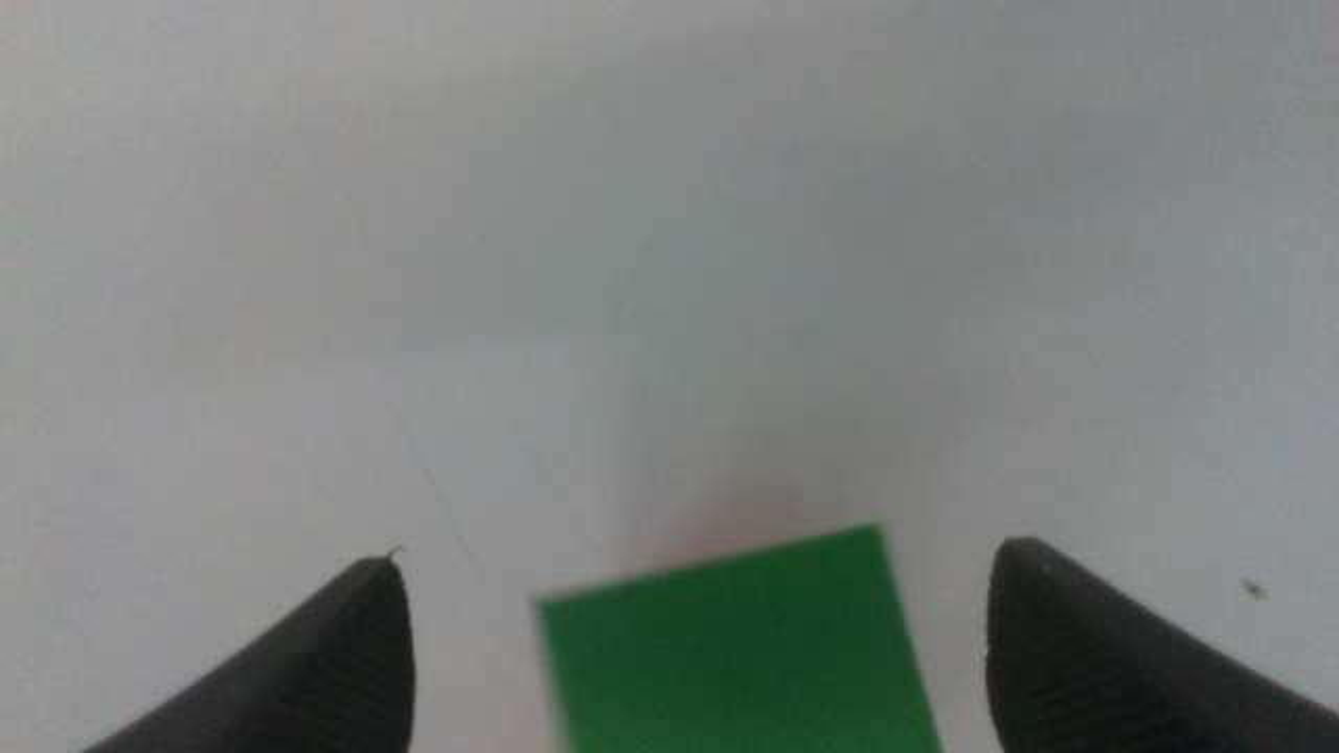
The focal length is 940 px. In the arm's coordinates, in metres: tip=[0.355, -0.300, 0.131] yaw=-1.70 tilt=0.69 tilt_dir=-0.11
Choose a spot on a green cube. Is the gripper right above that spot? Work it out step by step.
Green cube: at (731, 649)
Where the gripper would land: (709, 617)
Gap right in the image ~ 0.004 m
Gap up in the image ~ -0.005 m
Image right, in the arm's axes = (cos(yaw), sin(yaw)) = (cos(-1.70), sin(-1.70)) = (-0.129, -0.992)
Image up, in the arm's axes = (-sin(yaw), cos(yaw)) = (0.992, -0.129)
Move = gap right * image right + gap up * image up = 0.004 * (-0.129, -0.992) + (-0.005) * (0.992, -0.129) = (-0.005, -0.003) m
Goal = tip + move = (0.355, -0.300) + (-0.005, -0.003) = (0.350, -0.303) m
Length of the move = sqrt((-0.005)**2 + (-0.003)**2) = 0.006 m
Lined up (within 0.02 m)? 0.006 < 0.02, so yes
